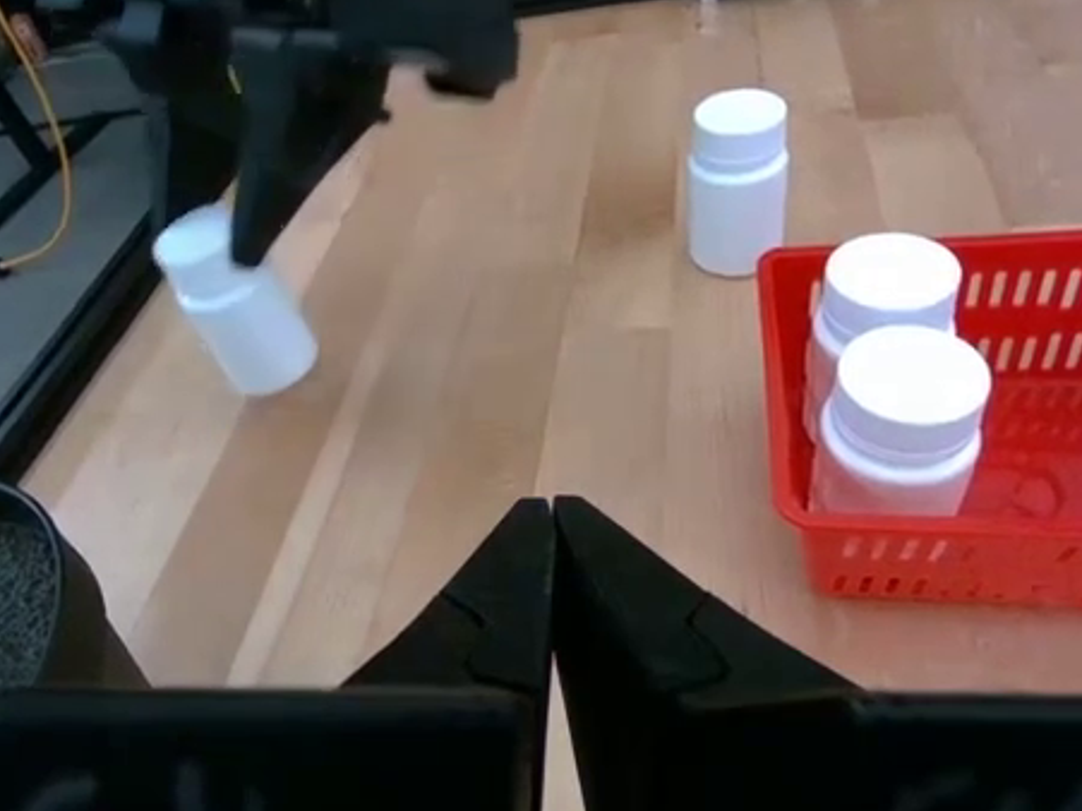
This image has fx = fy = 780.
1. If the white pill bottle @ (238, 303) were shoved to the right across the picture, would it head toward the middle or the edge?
The middle
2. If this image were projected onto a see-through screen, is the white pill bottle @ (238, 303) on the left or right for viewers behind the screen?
Right
